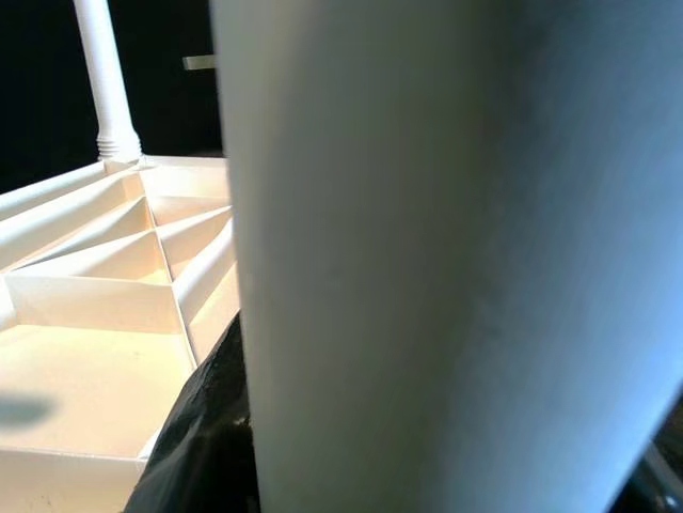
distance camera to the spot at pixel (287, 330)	6.1 cm
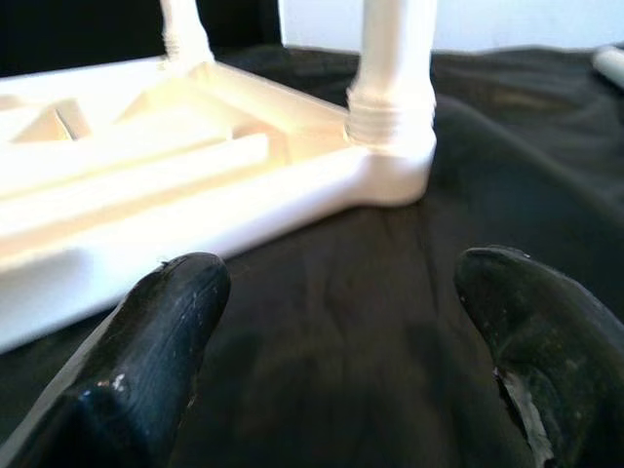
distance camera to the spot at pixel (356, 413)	12.2 cm
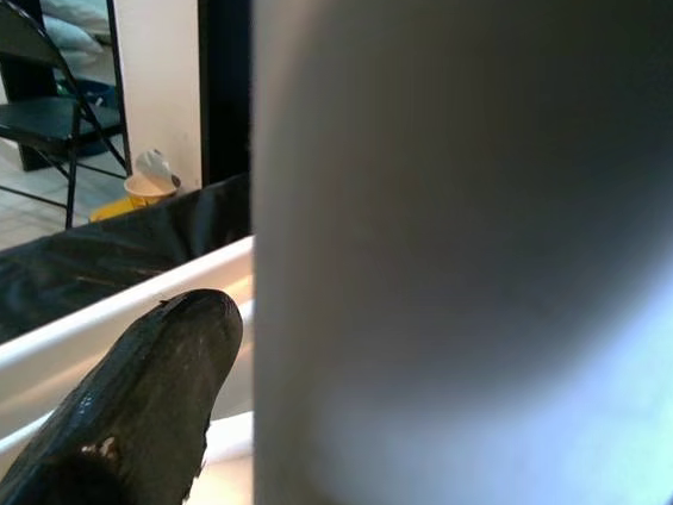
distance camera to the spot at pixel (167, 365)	7.1 cm
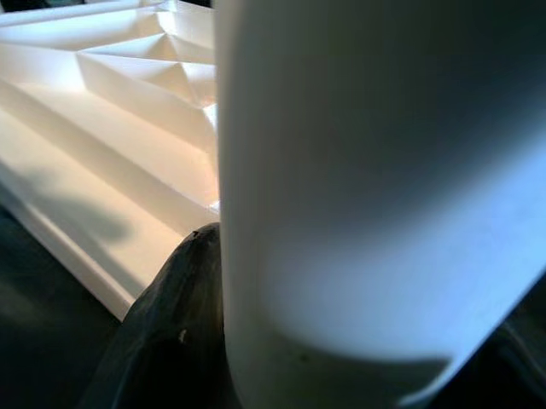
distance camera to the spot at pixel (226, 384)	6.4 cm
